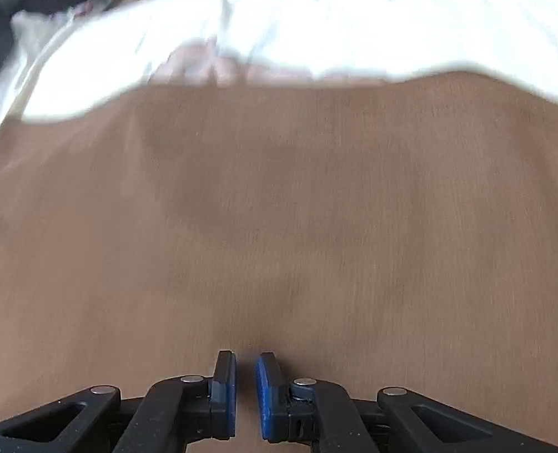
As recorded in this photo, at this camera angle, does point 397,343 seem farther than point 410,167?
No

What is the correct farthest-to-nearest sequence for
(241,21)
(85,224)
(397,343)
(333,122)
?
(241,21), (85,224), (333,122), (397,343)

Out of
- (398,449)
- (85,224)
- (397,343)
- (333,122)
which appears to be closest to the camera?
(398,449)

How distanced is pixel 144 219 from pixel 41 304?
81 millimetres

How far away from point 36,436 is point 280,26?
0.252 metres

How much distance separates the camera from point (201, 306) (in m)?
0.173

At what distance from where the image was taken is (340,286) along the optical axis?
0.158m

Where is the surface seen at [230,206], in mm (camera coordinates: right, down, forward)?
(-22, -9, 190)

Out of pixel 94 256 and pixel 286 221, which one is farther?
pixel 94 256

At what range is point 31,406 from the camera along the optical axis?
179mm

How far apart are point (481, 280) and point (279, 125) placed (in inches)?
4.65

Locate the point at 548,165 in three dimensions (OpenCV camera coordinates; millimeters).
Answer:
(114, -28, 150)

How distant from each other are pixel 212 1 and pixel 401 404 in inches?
12.40

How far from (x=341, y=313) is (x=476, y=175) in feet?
0.262

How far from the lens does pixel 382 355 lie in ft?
0.463

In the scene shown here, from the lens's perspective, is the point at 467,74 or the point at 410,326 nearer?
the point at 410,326

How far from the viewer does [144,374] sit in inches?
6.57

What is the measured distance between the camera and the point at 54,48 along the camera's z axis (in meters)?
0.363

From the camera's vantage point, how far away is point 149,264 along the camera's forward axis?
19.2 cm

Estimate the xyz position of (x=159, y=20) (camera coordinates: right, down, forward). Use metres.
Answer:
(-0.097, -0.177, 0.316)

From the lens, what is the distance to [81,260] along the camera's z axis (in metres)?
0.210

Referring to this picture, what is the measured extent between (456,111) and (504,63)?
0.156 feet

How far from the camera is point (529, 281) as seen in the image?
0.134 m
